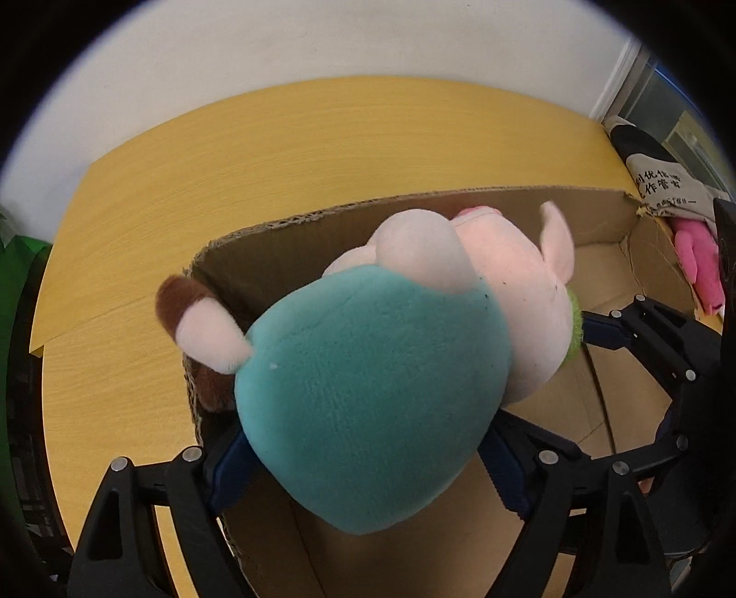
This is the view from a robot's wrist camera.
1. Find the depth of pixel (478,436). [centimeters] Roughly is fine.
9
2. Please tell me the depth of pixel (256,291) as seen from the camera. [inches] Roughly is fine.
6
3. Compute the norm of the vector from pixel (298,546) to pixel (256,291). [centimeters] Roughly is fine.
15
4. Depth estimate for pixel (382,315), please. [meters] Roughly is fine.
0.08
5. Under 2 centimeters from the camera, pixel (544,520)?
No
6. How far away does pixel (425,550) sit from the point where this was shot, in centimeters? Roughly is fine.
13
